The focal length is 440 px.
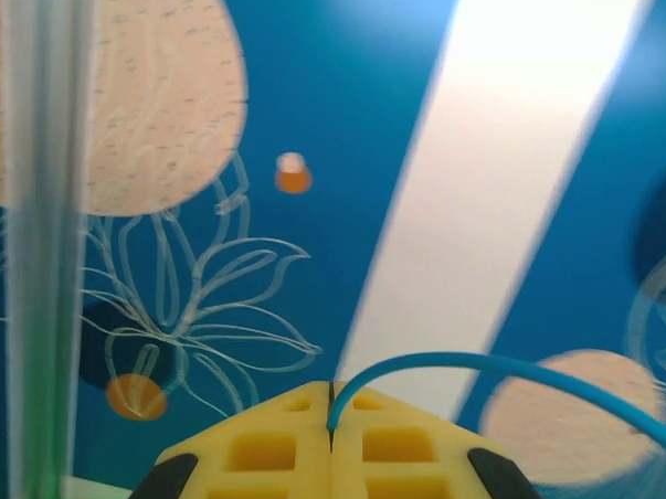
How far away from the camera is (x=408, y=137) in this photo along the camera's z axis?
336 millimetres

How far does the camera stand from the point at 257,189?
0.354 metres

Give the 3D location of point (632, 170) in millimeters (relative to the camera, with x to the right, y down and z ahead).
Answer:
(235, -62, 340)

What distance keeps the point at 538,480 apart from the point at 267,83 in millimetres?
474

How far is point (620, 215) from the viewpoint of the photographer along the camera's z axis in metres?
0.353

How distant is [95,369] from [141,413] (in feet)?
0.216

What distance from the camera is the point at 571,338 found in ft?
1.297

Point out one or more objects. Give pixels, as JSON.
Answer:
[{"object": "single blue cable", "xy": [503, 365]}]

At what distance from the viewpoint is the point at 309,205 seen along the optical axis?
358 millimetres

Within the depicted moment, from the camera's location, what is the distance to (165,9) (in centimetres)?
30.8

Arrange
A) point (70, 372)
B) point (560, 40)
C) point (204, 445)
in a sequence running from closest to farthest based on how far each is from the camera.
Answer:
point (204, 445) < point (560, 40) < point (70, 372)

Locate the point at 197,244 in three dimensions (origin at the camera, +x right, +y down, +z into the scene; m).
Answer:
(-0.117, -0.004, 0.373)

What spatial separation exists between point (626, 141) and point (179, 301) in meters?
0.392

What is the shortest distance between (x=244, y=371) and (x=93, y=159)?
0.232 metres

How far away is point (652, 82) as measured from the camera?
31.7cm

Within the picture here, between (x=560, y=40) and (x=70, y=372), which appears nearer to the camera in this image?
(x=560, y=40)

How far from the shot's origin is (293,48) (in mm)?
315

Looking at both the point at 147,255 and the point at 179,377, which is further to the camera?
the point at 179,377
